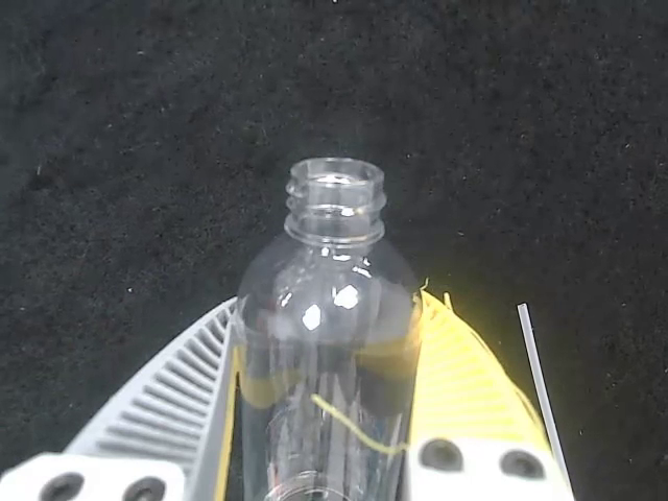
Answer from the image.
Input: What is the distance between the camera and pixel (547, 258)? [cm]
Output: 18.3
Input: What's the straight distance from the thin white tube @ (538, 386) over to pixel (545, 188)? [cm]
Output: 7.6
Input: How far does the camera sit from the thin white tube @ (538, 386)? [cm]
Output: 18.0
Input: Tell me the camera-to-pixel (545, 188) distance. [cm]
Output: 18.5
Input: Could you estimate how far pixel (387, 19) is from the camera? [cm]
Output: 17.7
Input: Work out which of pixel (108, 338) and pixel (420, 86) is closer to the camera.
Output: pixel (108, 338)
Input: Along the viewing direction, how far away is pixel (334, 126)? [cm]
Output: 17.1
